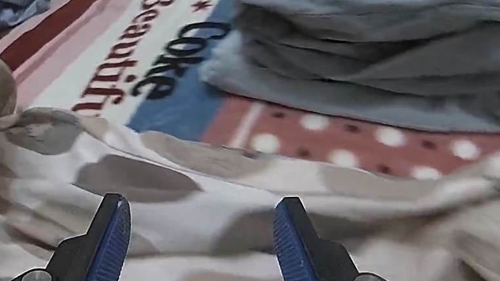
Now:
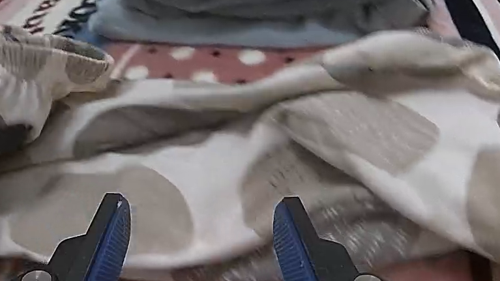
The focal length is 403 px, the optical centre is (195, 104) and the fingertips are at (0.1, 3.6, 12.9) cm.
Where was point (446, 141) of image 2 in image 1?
out of view
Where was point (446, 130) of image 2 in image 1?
out of view
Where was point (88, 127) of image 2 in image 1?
[236, 221]
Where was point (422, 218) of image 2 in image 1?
out of view
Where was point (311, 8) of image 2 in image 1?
[454, 90]
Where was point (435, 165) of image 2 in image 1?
out of view
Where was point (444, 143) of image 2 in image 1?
out of view
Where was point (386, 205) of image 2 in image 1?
out of view
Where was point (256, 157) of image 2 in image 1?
out of view
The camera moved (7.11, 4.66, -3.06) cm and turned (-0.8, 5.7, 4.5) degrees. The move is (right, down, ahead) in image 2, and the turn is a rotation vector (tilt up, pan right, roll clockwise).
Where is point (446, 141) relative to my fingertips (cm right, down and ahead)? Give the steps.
Match in image 1: out of view, so can't triangulate
Depth by eye ≈ 17.0 cm
Right of the camera ≈ 12.3 cm
Down from the camera ≈ 1.8 cm
From the fingertips = (right, down, depth) - fingertips = (12.3, 1.8, 17.0) - (0.1, 3.6, 12.9) = (12.2, -1.8, 4.1) cm
Is that point where the fingertips would close? no
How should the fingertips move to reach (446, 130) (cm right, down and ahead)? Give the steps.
Match in image 1: out of view, so can't triangulate
Depth by eye ≈ 18.2 cm
Right of the camera ≈ 13.2 cm
Down from the camera ≈ 1.4 cm
From the fingertips = (right, down, depth) - fingertips = (13.2, 1.4, 18.2) - (0.1, 3.6, 12.9) = (13.1, -2.2, 5.3) cm
Is that point where the fingertips would close? no
